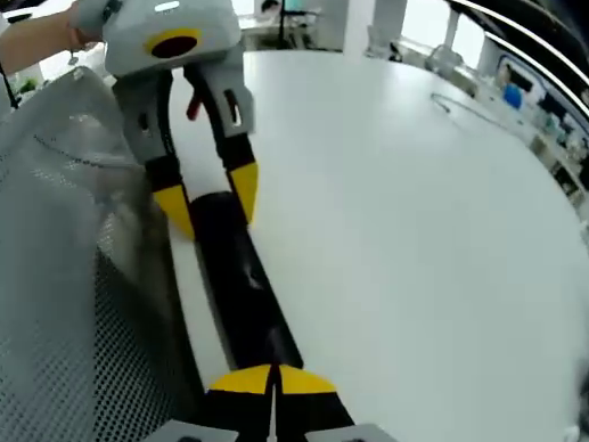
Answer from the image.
Input: Does the camera see the spot at pixel 71,296 from a shorter distance than the spot at pixel 433,182? Answer yes or no.
Output: yes
Input: How far is the spot at pixel 218,180 from me, looking through this camera in inches?
Output: Depth: 9.0 in.
Input: What distance is there between the spot at pixel 433,182 and the spot at pixel 460,287 in inches?
Output: 5.6 in or so.
Input: What's the camera's distance to the spot at pixel 460,287 in inches?
Output: 7.1 in.
Input: Judging by depth only, is the spot at pixel 368,92 nearer to the viewer than the spot at pixel 365,171? Answer yes or no.
Output: no
Input: What distance is the spot at pixel 276,181 from the camera at in inches?
Output: 9.2 in from the camera.
Input: Please compute the straight-line distance between the spot at pixel 368,92 and the spot at pixel 276,181. Report lengths in inches.
Output: 14.4 in
Input: How long would a straight line from the spot at pixel 365,171 to the spot at pixel 71,296 be in inches?
Output: That's roughly 11.8 in.
